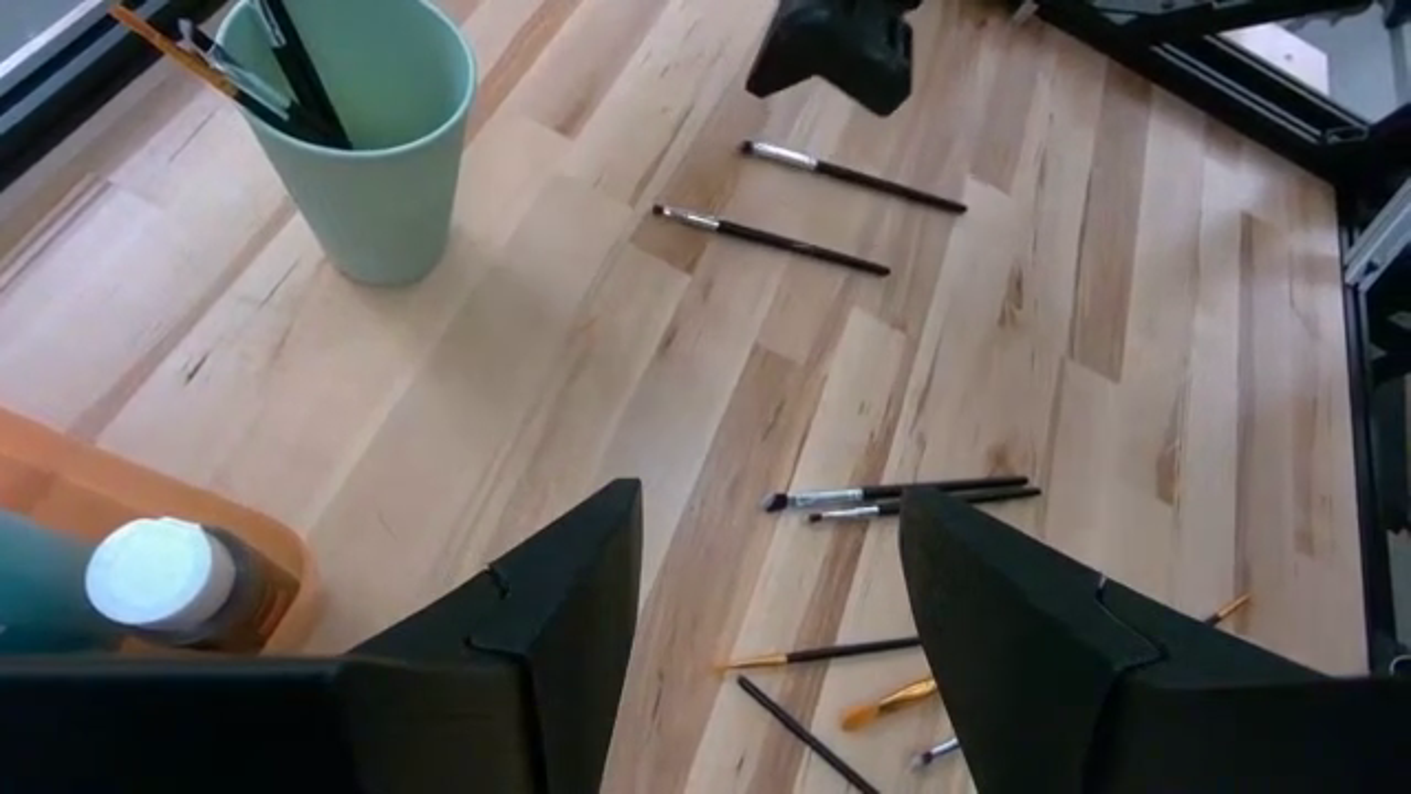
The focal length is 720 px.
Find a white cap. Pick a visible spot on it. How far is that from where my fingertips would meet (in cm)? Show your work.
Where the fingertips would meet: at (776, 527), depth ≈ 11.0 cm
White cap: at (159, 581), depth ≈ 17.7 cm
Ahead = object depth - fingertip depth = 17.7 - 11.0 = 6.7 cm
Right of the fingertips ≈ -14.8 cm
Down from the fingertips ≈ 2.6 cm
Total distance = sqrt(ahead^2 + right^2 + down^2) = sqrt(6.7^2 + (-14.8)^2 + 2.6^2) = 16.5 cm
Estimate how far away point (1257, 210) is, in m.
0.548
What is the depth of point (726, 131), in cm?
42.6
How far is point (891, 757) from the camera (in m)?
0.315
